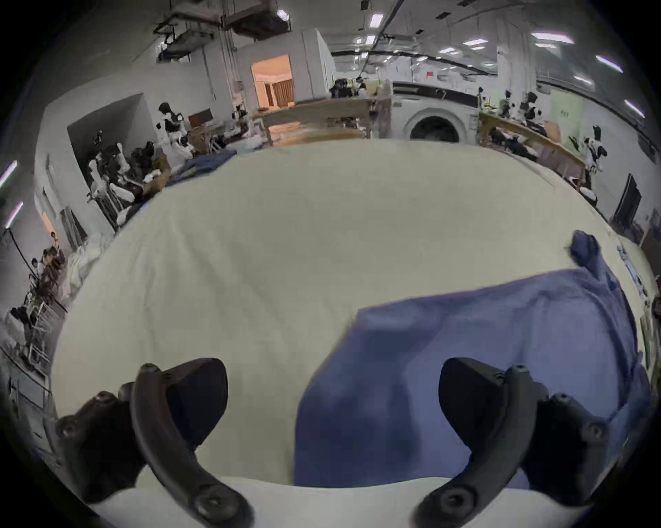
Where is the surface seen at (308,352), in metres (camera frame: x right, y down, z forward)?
(-0.018, 0.071, 0.149)

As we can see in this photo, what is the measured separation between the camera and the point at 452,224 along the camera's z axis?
0.799ft

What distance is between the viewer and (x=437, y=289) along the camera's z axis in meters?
0.176

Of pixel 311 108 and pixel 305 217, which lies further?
pixel 311 108

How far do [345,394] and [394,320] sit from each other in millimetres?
73

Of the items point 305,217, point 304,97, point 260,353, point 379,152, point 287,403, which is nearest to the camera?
point 287,403

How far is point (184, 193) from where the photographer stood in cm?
46.5

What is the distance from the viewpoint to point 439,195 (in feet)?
0.987

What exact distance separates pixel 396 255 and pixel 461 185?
0.277 metres

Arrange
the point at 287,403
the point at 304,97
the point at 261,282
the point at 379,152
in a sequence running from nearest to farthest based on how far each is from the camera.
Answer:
1. the point at 287,403
2. the point at 261,282
3. the point at 379,152
4. the point at 304,97

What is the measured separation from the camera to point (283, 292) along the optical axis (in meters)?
0.193

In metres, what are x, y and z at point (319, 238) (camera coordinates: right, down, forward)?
(-0.014, -0.033, 0.245)

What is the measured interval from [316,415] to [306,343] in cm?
5.9

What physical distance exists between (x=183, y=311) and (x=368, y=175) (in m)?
0.394

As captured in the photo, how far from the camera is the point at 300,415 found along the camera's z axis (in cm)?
11.4

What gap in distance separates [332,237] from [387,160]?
331mm

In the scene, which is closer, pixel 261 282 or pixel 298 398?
pixel 298 398

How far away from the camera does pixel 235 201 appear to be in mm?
353

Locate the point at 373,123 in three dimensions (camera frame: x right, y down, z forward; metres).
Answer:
(0.309, -1.022, 1.162)

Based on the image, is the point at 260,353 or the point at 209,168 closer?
the point at 260,353

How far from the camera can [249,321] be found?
172 mm

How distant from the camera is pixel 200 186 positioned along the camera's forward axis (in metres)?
0.474

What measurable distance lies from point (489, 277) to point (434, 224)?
0.342 ft
